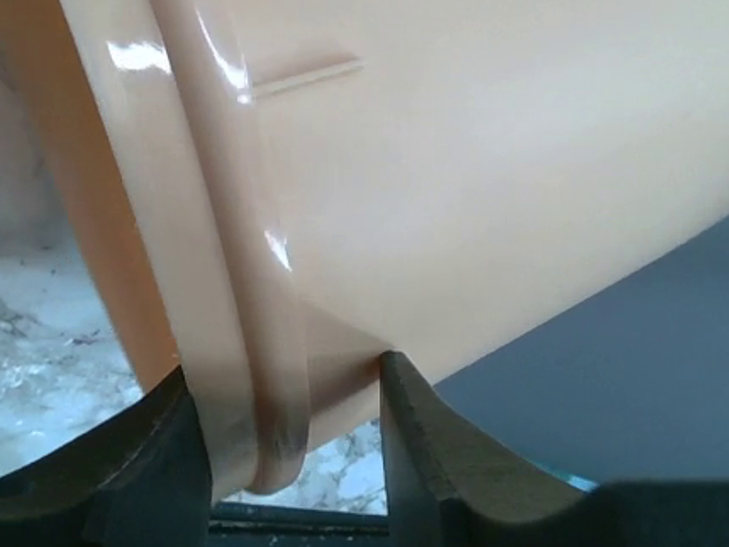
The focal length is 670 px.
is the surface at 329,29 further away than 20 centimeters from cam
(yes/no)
no
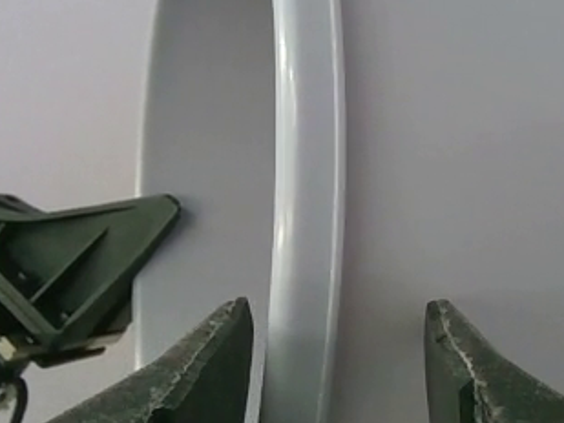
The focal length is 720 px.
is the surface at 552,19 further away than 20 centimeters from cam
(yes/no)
no
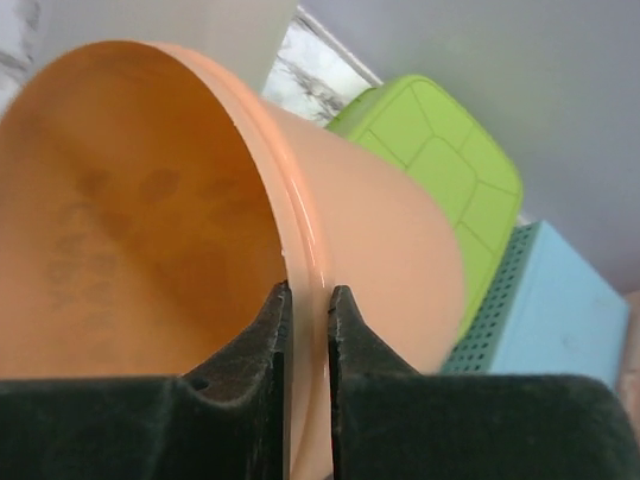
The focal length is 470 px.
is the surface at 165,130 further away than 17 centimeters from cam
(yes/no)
yes
